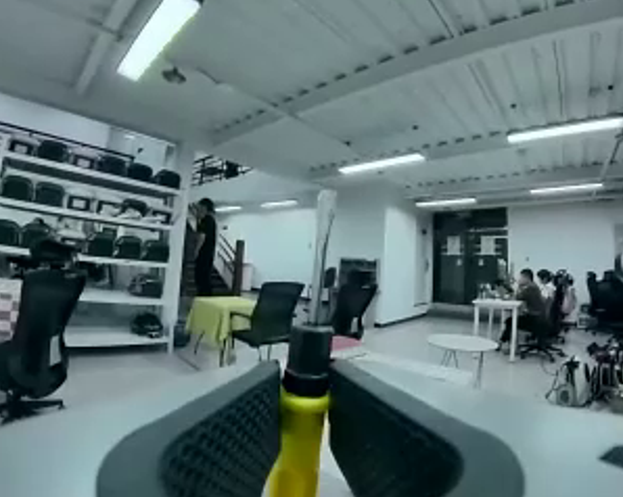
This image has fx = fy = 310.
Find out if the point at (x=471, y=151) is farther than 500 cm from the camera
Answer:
No.
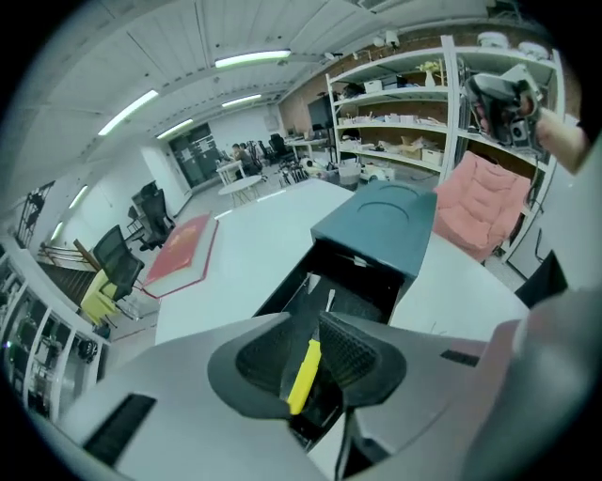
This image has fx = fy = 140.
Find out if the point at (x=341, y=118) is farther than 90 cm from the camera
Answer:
Yes.
